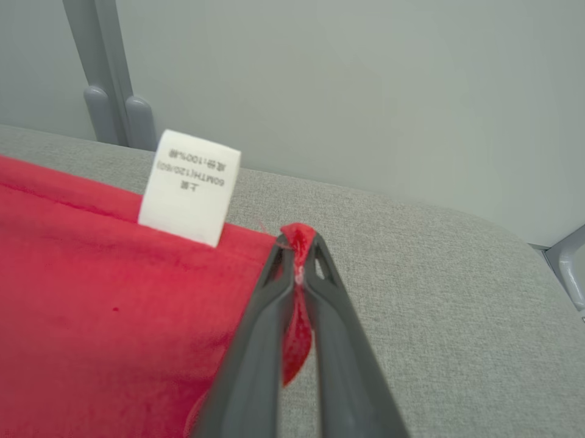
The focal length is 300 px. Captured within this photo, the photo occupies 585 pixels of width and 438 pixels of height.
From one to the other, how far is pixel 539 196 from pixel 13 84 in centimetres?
97.1

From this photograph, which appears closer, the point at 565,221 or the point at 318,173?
the point at 318,173

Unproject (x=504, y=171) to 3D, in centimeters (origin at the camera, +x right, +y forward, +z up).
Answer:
(38.4, 54.2, 8.5)

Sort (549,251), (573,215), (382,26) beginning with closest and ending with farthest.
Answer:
(382,26) < (573,215) < (549,251)

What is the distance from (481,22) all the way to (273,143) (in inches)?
13.04

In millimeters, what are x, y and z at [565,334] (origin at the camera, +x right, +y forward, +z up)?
(205, 221, -87)

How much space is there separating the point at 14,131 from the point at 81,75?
285 millimetres

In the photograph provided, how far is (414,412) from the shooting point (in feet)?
0.506

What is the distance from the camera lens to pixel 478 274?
0.233 m

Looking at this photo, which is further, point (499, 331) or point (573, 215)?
point (573, 215)

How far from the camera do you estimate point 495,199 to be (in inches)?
23.38

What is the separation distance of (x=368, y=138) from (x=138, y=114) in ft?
1.265

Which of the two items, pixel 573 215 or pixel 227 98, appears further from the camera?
pixel 573 215

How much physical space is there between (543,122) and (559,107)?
2.8 centimetres

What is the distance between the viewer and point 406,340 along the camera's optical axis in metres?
0.179

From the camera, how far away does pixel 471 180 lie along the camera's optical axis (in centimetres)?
56.1

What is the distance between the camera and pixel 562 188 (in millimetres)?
563

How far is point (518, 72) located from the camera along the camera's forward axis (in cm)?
40.8

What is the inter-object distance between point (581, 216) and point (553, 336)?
1.911 ft

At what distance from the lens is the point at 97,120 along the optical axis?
1.658 feet

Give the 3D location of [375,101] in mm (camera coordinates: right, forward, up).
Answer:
(126, 456, 179)

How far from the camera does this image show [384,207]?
0.263 metres

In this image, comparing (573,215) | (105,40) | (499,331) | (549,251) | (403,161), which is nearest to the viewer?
(499,331)
